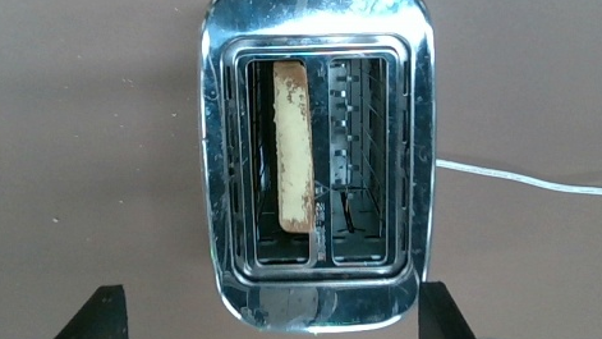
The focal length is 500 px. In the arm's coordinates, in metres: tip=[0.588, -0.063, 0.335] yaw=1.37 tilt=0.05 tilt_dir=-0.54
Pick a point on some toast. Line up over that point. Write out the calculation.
Toast: at (293, 146)
Where the gripper would land: (290, 170)
Offset right in the image: about 0.002 m
Offset up in the image: about 0.015 m
Image right, in the arm's axes = (cos(yaw), sin(yaw)) = (cos(1.37), sin(1.37)) = (0.199, 0.980)
Image up, in the arm's axes = (-sin(yaw), cos(yaw)) = (-0.980, 0.199)
Move = offset right * image right + offset up * image up = 0.002 * (0.199, 0.980) + 0.015 * (-0.980, 0.199) = (-0.014, 0.005) m
Target = tip + move = (0.588, -0.063) + (-0.014, 0.005) = (0.574, -0.058) m
Distance to move = sqrt((-0.014)^2 + 0.005^2) = 0.015 m
Lined up already (within 0.02 m)? 0.015 < 0.02, so yes
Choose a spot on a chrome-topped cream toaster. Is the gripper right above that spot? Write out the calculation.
Chrome-topped cream toaster: at (317, 296)
Where the gripper would land: (290, 170)
Offset right in the image: about 0.017 m
Offset up in the image: about -0.093 m
Image right, in the arm's axes = (cos(yaw), sin(yaw)) = (cos(1.37), sin(1.37)) = (0.199, 0.980)
Image up, in the arm's axes = (-sin(yaw), cos(yaw)) = (-0.980, 0.199)
Move = offset right * image right + offset up * image up = 0.017 * (0.199, 0.980) + (-0.093) * (-0.980, 0.199) = (0.095, -0.002) m
Target = tip + move = (0.588, -0.063) + (0.095, -0.002) = (0.683, -0.065) m
Distance to move = sqrt(0.095^2 + (-0.002)^2) = 0.095 m
Lined up (within 0.02 m)? 0.095 >= 0.02, so no
